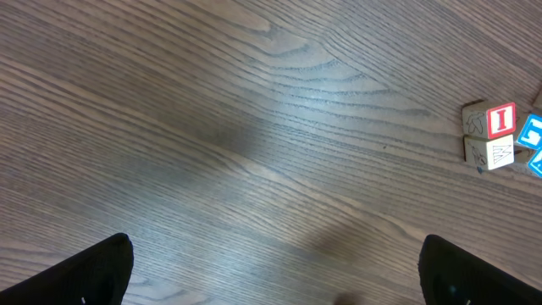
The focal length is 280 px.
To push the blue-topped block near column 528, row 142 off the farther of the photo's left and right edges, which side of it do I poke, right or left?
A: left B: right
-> B
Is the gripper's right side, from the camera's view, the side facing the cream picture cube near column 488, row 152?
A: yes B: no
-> A
